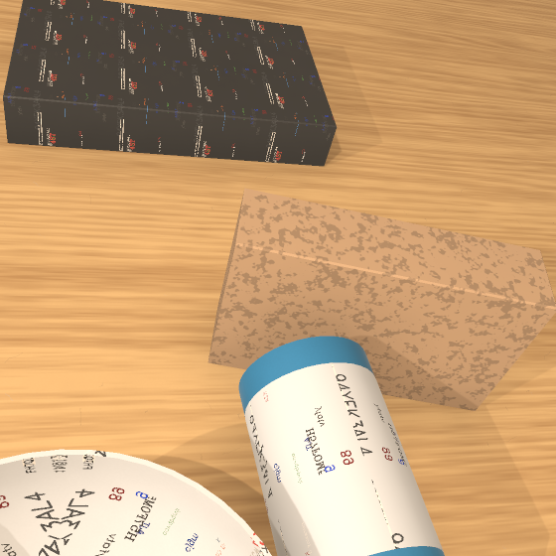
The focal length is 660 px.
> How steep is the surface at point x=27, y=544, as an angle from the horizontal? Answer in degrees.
Approximately 56 deg.
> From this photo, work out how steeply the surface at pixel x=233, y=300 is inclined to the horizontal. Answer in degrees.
Approximately 90 deg.
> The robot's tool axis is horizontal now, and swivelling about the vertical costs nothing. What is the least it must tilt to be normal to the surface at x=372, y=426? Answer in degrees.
Approximately 71 deg.
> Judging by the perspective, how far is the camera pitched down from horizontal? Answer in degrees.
Approximately 46 deg.
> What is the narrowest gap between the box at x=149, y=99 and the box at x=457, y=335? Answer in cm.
Approximately 13.9 centimetres.
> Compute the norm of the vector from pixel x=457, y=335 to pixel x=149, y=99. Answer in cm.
Approximately 26.0 centimetres.
